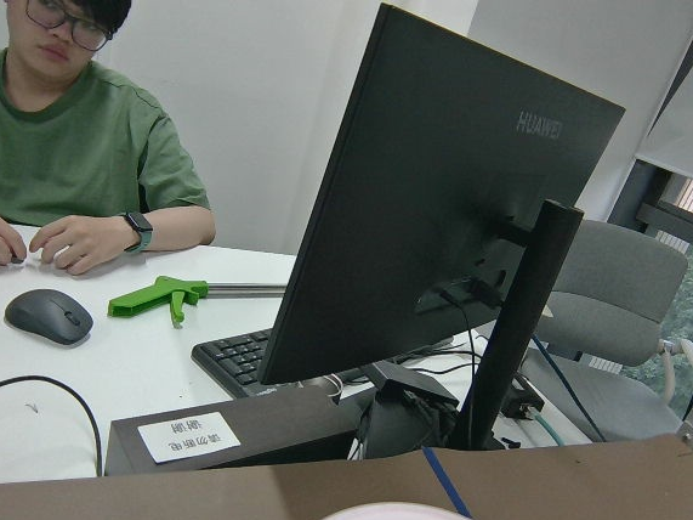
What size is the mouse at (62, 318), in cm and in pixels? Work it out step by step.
Real span ≈ 9.8 cm
Endpoints: (12, 300), (90, 328)
Span in the image = √((90 - 12)² + (328 - 300)²) = 83 px
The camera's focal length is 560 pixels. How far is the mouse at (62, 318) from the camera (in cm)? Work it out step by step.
Depth = focal length · real span / span in the image = 560 · 9.8 / 83 = 66.1 cm
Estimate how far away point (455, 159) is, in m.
0.493
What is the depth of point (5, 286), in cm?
76.3
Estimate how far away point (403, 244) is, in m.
0.508
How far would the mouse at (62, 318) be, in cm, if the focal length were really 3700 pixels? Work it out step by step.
Depth = focal length · real span / span in the image = 3700 · 9.8 / 83 = 436.9 cm
